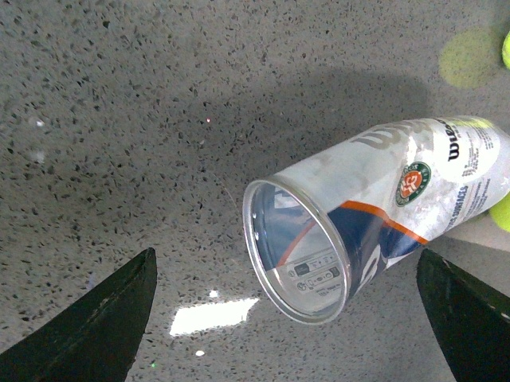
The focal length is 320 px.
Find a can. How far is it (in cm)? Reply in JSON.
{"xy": [340, 215], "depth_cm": 12.8}
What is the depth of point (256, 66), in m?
0.18
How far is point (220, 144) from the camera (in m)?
0.17
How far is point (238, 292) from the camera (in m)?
0.19
